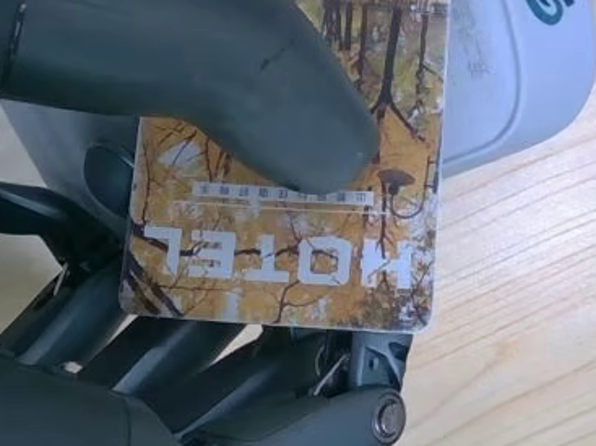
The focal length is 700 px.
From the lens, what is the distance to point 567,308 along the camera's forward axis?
19.8 cm

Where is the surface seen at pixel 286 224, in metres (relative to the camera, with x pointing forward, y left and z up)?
(0.125, 0.002, 0.000)

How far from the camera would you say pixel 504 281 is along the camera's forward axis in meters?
0.196

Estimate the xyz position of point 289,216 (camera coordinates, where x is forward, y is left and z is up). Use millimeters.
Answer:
(125, 1, 1)

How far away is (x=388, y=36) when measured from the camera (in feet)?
0.419

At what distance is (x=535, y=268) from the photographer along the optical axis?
19.4 centimetres

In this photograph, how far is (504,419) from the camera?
0.690 ft

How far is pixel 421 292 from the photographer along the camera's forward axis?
0.123 m

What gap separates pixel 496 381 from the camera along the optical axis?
0.206 metres

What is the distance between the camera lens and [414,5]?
128mm

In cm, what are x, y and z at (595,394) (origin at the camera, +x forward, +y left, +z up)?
(20.6, -9.2, -5.3)

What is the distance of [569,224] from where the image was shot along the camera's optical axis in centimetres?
19.0
